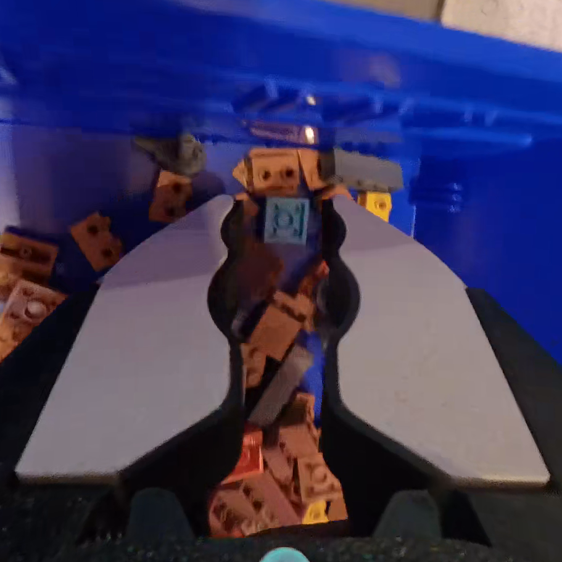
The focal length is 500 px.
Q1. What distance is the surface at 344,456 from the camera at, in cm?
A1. 7.6 cm

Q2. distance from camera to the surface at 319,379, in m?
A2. 0.198 m

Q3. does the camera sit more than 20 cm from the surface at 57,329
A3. no

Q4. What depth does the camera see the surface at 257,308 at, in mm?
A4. 182 mm

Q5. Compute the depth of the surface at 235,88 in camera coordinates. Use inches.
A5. 3.8 in

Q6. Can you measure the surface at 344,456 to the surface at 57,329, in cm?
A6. 5.1 cm

